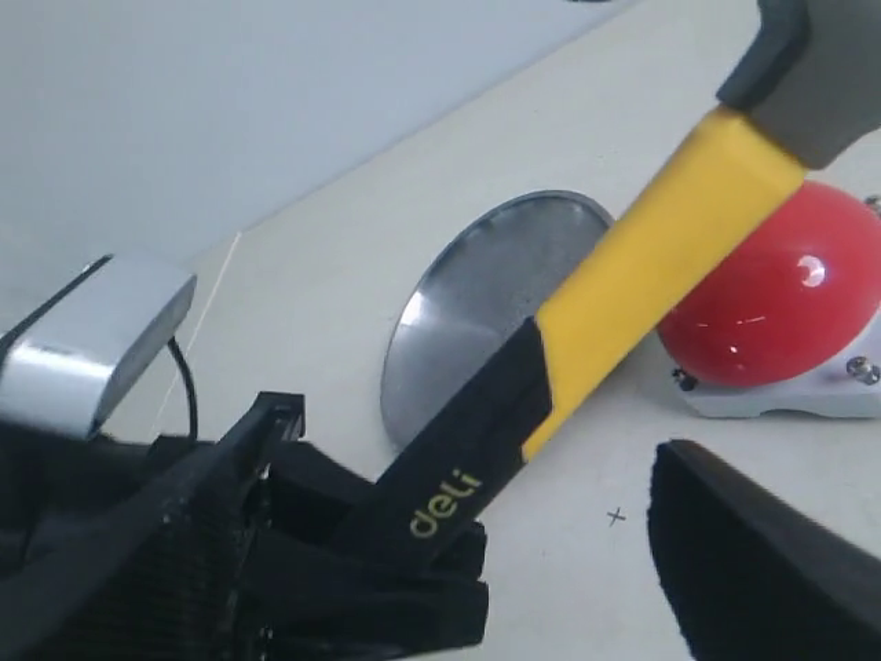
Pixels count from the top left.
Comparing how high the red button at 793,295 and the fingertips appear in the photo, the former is higher.
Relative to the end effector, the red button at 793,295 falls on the right.
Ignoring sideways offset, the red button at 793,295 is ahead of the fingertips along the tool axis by 13.2 cm.
